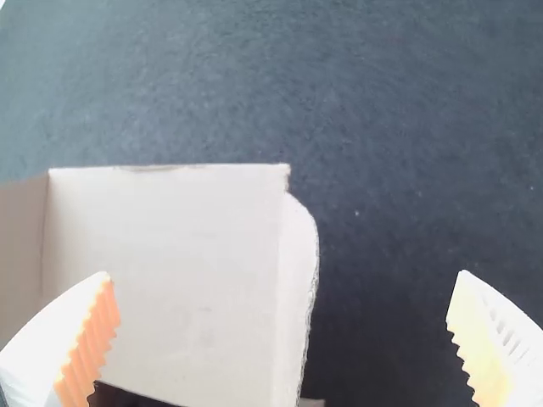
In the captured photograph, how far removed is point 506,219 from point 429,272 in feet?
0.214

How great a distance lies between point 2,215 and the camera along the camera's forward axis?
229 mm

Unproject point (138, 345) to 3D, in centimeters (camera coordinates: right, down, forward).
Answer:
(-7.4, 7.0, 23.0)

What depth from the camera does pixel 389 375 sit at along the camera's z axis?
10.93 inches

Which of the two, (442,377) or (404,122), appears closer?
(442,377)

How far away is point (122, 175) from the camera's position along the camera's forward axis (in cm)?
24.6

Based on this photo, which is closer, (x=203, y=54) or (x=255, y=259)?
(x=255, y=259)

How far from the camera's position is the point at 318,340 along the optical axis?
298 millimetres

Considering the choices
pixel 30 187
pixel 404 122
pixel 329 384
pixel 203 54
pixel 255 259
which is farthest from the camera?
pixel 203 54

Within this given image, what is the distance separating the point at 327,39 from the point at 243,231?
0.708 feet

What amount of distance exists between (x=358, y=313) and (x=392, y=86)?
6.60 inches

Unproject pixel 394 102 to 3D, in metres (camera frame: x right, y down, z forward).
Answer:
(0.086, -0.082, 0.328)

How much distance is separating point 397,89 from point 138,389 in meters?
0.271

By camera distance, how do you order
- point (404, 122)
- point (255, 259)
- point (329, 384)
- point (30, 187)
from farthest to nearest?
point (404, 122)
point (329, 384)
point (30, 187)
point (255, 259)

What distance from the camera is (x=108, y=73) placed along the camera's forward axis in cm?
42.8

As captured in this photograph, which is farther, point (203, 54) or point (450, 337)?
point (203, 54)

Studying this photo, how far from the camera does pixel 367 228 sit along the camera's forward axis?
309 millimetres

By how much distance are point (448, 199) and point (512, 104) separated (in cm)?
9.4

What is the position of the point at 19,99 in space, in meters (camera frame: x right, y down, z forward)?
(-0.318, -0.141, 0.474)

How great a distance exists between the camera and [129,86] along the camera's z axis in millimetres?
413

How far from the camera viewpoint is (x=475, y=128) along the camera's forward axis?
0.994 feet

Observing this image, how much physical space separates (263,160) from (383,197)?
93 millimetres

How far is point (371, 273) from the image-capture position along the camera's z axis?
0.984 ft
